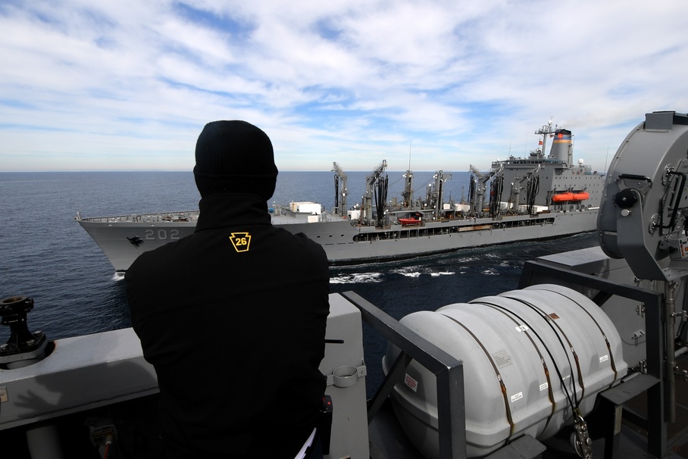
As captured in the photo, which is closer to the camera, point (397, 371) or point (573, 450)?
point (397, 371)

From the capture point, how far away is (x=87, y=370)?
1.94m

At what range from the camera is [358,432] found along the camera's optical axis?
2.45m

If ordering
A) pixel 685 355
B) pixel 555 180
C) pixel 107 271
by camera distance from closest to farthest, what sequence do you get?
pixel 685 355 → pixel 107 271 → pixel 555 180

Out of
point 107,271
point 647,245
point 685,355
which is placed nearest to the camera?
point 647,245

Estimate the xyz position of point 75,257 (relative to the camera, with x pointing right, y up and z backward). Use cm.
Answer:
(-2171, -226, -2973)

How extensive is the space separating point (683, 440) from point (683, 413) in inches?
22.3

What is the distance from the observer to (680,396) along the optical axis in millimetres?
4110

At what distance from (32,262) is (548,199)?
47299 mm

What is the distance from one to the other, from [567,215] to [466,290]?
880 inches

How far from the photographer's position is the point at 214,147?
1.29m

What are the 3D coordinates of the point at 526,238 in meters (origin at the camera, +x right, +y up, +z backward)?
(18.49, -0.89, -35.46)

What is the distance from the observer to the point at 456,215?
3380cm

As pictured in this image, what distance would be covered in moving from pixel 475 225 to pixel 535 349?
31.3 meters

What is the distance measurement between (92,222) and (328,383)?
25456mm

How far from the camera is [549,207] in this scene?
37688mm

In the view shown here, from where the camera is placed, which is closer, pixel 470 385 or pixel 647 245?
pixel 470 385

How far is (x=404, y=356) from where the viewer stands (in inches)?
96.4

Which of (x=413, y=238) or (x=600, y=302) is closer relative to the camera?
(x=600, y=302)

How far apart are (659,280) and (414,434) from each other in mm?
3533

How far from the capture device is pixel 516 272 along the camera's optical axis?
83.9ft

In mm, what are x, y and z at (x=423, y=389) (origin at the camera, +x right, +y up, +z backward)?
(576, -1158, -2554)

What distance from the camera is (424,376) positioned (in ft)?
8.33
